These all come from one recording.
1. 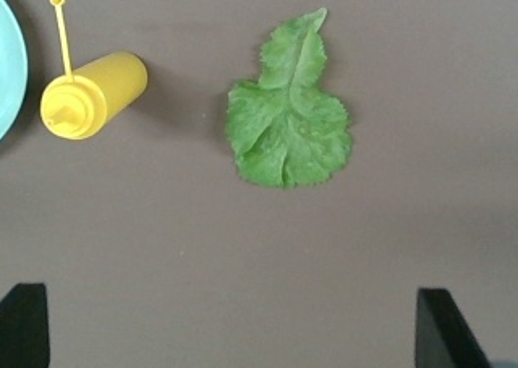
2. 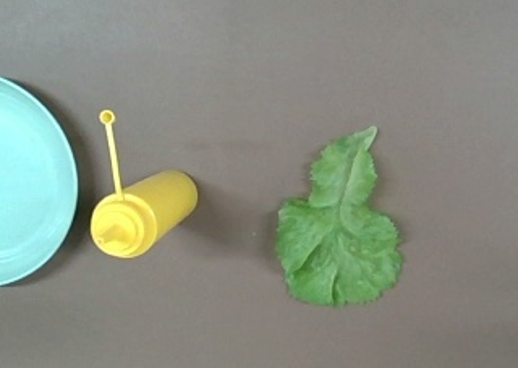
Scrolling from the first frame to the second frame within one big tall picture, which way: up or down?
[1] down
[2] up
2
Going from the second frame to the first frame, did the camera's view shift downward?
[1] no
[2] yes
2
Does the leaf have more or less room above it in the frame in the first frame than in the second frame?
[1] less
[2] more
1
